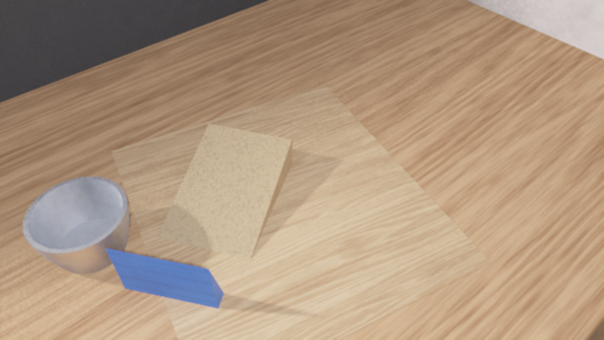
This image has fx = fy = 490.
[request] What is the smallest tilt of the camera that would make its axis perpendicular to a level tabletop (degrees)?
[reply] 45
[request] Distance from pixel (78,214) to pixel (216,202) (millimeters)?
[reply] 156
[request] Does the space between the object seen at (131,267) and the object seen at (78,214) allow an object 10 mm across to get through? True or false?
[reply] true
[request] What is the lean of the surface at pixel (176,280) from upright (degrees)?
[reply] 0
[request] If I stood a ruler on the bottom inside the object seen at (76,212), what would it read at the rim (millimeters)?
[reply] 54
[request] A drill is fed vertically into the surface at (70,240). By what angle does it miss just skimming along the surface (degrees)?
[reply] 90
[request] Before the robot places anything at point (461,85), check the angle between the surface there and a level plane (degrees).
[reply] 0
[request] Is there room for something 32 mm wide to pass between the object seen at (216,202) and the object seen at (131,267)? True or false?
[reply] true
